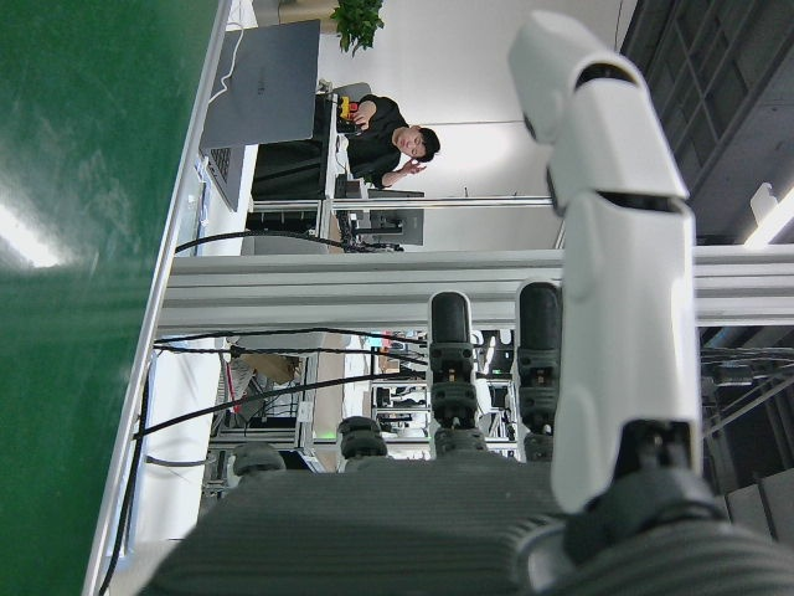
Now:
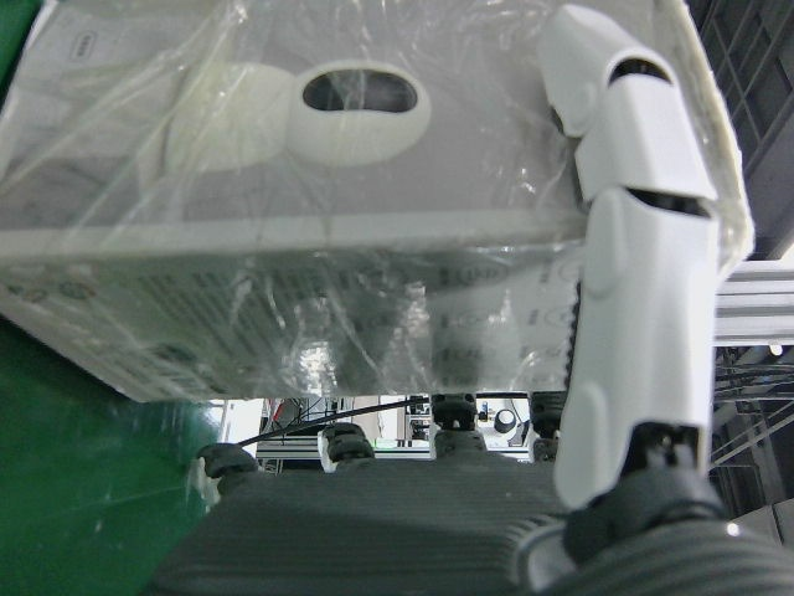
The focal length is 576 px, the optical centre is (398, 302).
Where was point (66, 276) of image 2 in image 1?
out of view
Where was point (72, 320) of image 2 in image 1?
out of view
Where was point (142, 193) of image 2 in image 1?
out of view
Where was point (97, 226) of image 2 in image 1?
out of view
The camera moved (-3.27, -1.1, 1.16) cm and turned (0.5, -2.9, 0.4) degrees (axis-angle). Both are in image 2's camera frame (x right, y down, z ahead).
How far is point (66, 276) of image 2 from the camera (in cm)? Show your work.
Same point in image 1: out of view, so can't triangulate
Estimated depth ≈ 10.8 cm
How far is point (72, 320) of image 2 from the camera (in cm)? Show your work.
Same point in image 1: out of view, so can't triangulate
Estimated depth ≈ 12.4 cm
